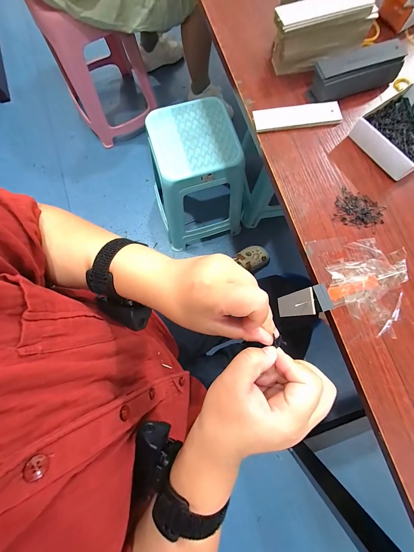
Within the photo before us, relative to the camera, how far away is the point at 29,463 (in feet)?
0.451

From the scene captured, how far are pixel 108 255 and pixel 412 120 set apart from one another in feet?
1.496

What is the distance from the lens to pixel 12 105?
4.246 feet

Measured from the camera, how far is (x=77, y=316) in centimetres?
21.1

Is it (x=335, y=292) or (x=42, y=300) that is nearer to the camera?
(x=42, y=300)

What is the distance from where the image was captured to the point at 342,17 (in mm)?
295

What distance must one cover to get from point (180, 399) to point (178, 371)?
0.127 ft

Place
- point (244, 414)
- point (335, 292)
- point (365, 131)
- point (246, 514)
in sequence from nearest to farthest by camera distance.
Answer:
point (244, 414)
point (335, 292)
point (365, 131)
point (246, 514)

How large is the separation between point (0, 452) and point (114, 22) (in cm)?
110.6

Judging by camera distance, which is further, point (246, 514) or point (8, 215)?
point (246, 514)

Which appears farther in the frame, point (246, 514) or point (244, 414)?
point (246, 514)

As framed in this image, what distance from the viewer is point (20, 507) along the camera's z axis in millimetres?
126

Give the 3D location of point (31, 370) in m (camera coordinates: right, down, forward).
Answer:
(-0.120, 0.065, 0.157)

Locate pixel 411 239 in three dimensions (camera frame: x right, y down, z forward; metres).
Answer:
(0.269, -0.049, 0.301)

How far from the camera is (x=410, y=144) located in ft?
1.044

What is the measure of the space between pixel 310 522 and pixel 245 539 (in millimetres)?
447

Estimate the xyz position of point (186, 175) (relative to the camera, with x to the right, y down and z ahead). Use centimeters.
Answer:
(-5.7, -27.6, 62.5)

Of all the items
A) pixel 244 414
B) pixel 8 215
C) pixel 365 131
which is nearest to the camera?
pixel 244 414

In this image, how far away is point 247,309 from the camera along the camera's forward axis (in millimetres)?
162

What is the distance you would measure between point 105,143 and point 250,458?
2.241 metres

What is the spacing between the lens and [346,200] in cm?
31.0

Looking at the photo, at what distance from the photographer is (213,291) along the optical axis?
0.169m

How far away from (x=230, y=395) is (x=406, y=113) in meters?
0.451
